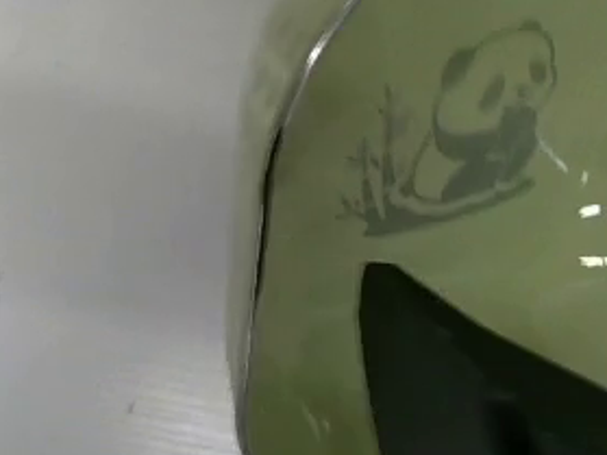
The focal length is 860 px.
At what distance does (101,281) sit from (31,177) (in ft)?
0.166

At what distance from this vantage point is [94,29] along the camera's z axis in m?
0.311

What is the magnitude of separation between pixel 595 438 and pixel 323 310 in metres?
0.113

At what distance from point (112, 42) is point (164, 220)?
7.4 centimetres

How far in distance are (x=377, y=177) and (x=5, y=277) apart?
0.194 metres

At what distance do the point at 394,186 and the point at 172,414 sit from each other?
8.27 inches

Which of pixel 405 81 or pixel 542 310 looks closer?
pixel 405 81

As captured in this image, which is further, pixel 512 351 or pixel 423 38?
pixel 423 38

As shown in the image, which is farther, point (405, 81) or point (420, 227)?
point (420, 227)

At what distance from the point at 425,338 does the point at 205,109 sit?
0.240 meters

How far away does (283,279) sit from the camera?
0.580ft

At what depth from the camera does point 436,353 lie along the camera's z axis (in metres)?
0.102

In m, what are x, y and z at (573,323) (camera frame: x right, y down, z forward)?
(0.065, 0.023, 0.218)

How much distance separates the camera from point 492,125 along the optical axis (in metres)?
0.194

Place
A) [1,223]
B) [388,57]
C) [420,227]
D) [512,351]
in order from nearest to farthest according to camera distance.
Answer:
1. [512,351]
2. [388,57]
3. [420,227]
4. [1,223]

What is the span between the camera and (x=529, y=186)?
209mm

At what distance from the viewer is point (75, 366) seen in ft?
1.122

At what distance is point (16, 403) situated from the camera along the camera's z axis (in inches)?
13.28

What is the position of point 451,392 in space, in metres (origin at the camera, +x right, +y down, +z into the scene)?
(0.016, 0.018, 0.095)

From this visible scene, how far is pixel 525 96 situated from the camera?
0.195 metres

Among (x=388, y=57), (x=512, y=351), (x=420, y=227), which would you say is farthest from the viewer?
(x=420, y=227)

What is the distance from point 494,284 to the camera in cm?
21.4

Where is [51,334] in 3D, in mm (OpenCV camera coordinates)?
(-101, 43, 335)
